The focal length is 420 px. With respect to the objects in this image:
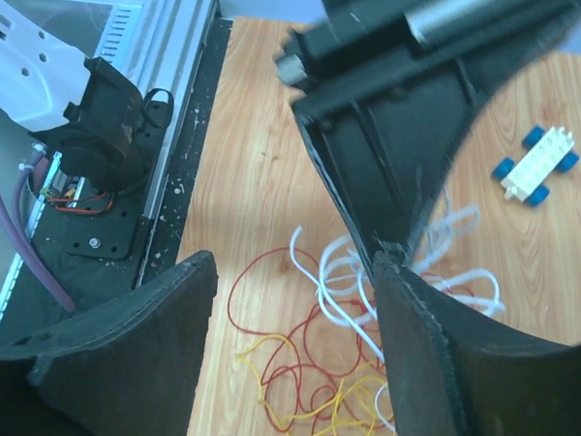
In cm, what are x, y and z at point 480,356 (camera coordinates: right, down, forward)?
(2.5, 1.8, 5.3)

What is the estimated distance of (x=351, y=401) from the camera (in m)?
0.395

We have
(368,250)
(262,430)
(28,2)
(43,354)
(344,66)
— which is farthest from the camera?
(28,2)

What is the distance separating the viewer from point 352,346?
415 millimetres

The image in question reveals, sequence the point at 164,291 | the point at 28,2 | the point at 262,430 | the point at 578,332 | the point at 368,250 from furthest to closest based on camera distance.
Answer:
the point at 28,2
the point at 578,332
the point at 262,430
the point at 368,250
the point at 164,291

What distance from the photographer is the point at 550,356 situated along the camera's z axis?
40 millimetres

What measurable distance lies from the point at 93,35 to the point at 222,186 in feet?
0.946

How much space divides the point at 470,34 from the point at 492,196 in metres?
0.389

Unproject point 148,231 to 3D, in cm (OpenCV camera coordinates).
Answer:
(-15.5, 1.4, 46.3)

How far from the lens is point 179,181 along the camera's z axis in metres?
0.489

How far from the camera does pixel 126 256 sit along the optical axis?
0.444 meters

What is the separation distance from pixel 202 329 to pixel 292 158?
0.383m

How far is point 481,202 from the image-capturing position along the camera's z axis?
471 millimetres

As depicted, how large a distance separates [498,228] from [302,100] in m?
0.385

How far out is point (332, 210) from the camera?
0.468 metres

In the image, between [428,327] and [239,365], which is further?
[239,365]

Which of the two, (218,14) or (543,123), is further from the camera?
(218,14)

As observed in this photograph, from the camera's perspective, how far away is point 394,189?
0.163 metres

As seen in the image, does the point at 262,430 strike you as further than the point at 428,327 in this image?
Yes

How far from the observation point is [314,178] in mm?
484

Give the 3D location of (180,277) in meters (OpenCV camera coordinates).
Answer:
(-0.030, 0.017, 0.117)

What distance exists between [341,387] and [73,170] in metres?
0.325

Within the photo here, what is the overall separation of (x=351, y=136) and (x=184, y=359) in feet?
0.327
